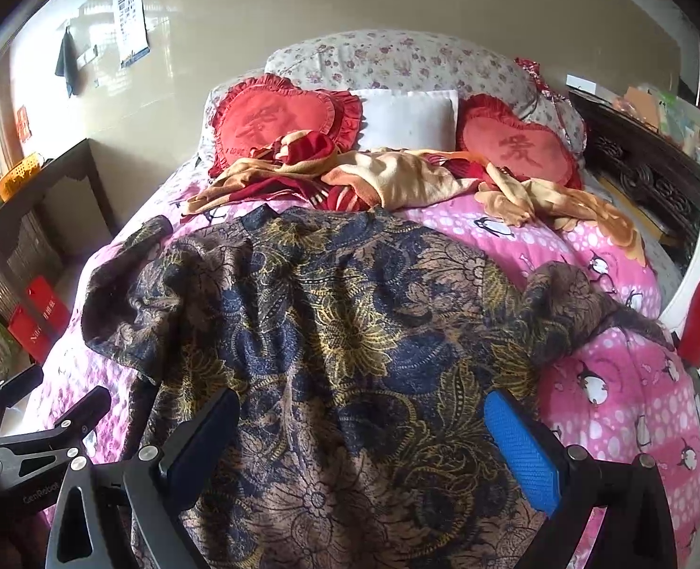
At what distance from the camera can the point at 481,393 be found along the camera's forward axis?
0.20 m

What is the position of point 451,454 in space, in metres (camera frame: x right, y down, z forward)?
(0.079, 0.130, 0.188)

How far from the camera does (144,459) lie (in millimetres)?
56

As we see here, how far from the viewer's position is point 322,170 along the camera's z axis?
0.40 m

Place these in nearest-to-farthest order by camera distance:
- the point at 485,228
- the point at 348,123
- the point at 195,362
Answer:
1. the point at 195,362
2. the point at 485,228
3. the point at 348,123

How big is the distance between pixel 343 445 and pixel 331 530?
70 millimetres

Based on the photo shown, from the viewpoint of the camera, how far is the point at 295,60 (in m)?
0.69

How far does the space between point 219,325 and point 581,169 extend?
1.20 meters

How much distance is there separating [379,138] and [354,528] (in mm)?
738

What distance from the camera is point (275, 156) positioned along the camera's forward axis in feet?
1.35

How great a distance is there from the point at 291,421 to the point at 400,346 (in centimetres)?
10.9

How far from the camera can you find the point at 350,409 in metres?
0.22

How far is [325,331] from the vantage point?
255mm

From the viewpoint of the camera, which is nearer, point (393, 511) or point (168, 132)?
point (393, 511)

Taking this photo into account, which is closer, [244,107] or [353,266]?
[353,266]

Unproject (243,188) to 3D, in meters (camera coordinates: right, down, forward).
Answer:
(-0.153, -0.139, 0.383)

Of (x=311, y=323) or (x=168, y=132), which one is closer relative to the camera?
(x=311, y=323)

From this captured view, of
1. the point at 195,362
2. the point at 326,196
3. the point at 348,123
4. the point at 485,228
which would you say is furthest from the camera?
the point at 348,123

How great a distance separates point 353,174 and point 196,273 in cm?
22.9

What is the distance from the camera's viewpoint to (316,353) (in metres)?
0.25

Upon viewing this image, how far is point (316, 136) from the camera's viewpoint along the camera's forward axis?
38.5cm

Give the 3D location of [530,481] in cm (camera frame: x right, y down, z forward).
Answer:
(5.5, 5.8, 6.0)

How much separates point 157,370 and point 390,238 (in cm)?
27.1
